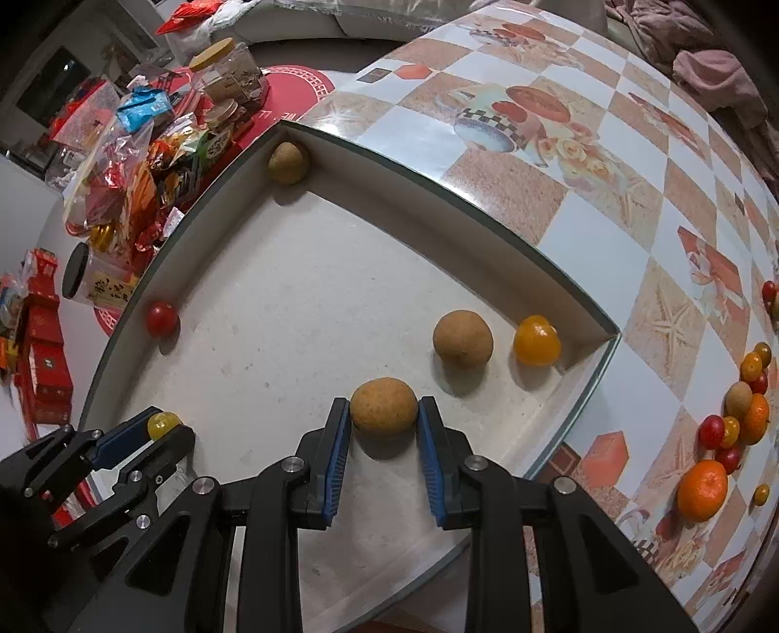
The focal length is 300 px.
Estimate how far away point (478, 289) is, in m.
0.14
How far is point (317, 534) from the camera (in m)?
0.12
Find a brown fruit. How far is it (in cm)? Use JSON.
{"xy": [461, 335], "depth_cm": 11.1}
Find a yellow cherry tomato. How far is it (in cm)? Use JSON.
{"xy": [536, 341], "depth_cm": 11.1}
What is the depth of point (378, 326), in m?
0.14
